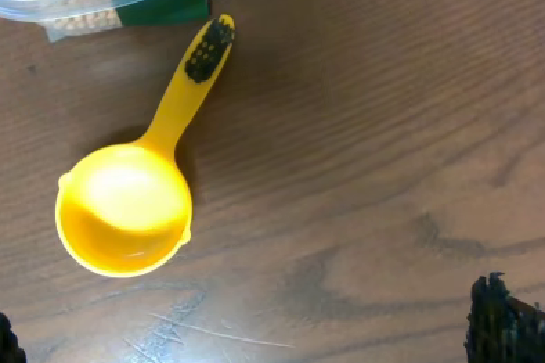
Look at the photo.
- the yellow scoop approach depth from the fingertips: 5.1 inches
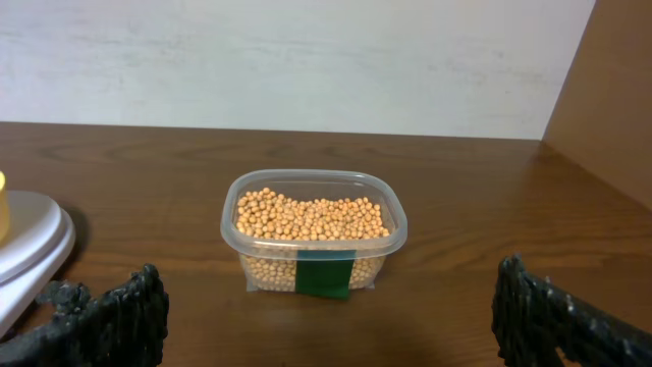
- the green label approach depth from the fingertips: 5.8 inches
